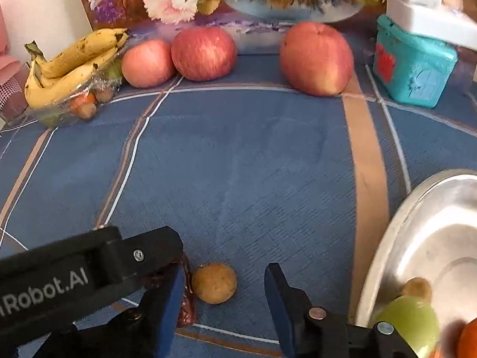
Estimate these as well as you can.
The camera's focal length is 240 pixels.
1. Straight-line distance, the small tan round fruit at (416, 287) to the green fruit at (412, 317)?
1.6 in
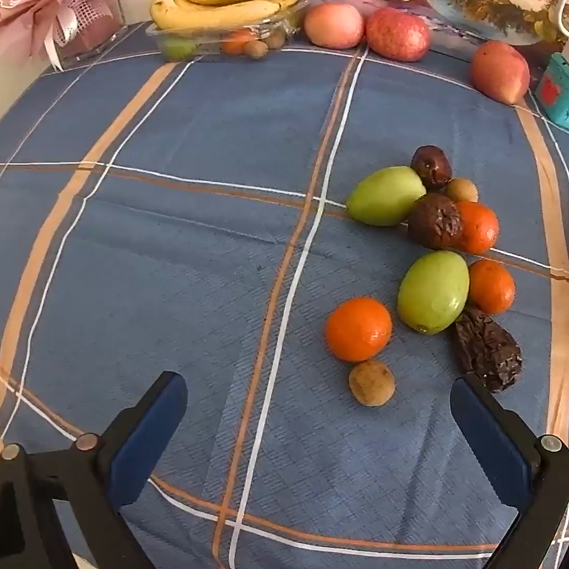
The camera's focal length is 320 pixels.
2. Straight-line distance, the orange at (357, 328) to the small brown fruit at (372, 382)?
1.1 in
